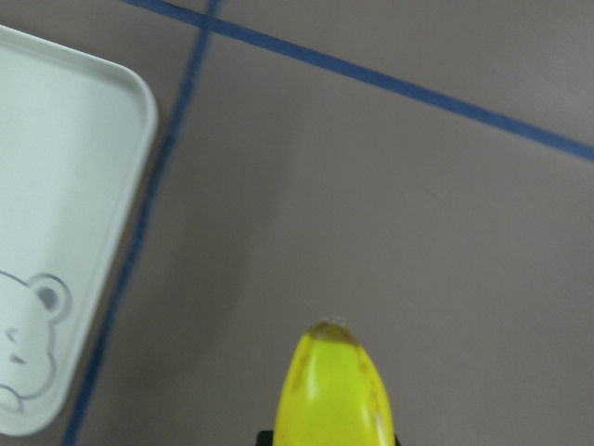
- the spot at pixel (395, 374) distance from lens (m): 0.305
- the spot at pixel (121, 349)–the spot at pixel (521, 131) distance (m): 0.325
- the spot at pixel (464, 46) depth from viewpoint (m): 0.306
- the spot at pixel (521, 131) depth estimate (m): 0.304
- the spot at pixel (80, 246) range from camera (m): 0.311
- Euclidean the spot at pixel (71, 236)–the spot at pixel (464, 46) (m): 0.313
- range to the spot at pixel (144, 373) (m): 0.310
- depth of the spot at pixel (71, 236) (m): 0.311
